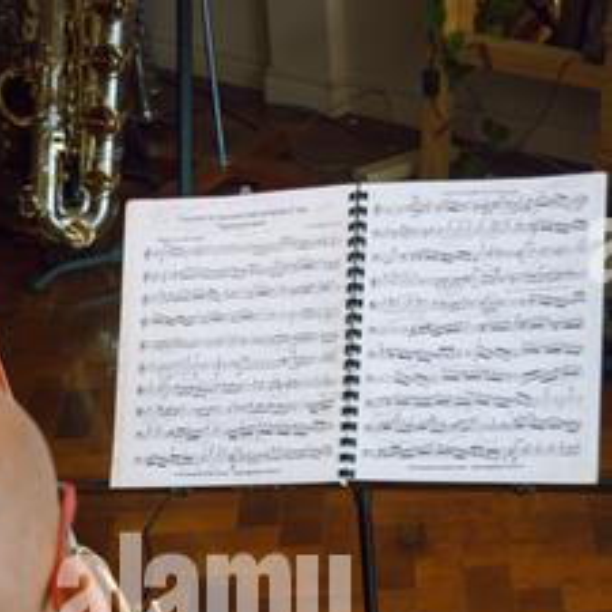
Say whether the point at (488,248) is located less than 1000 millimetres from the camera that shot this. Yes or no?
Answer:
no
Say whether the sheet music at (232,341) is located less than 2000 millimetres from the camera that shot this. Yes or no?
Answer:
no
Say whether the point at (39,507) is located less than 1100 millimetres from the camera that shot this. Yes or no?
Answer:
no
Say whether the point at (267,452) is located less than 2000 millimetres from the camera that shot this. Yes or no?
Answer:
no
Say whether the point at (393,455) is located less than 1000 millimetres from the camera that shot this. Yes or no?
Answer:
no
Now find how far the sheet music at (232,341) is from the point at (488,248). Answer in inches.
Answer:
10.0 inches
